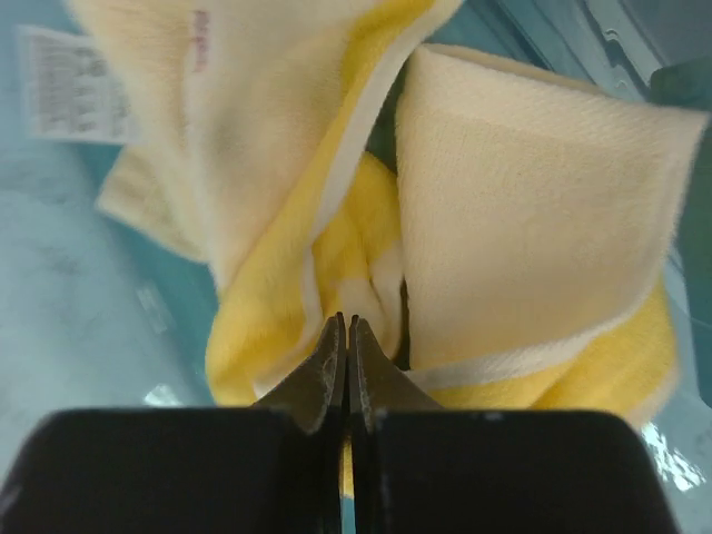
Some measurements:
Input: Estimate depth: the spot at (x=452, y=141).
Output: 5.3 inches
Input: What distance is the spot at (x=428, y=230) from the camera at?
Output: 5.5 inches
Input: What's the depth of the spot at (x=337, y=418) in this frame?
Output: 2.9 inches
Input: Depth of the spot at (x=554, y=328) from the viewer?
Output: 5.2 inches
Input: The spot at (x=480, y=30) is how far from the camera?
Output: 6.2 inches
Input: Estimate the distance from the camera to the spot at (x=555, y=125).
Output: 5.2 inches
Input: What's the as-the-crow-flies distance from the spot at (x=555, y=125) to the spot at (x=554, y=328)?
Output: 2.4 inches
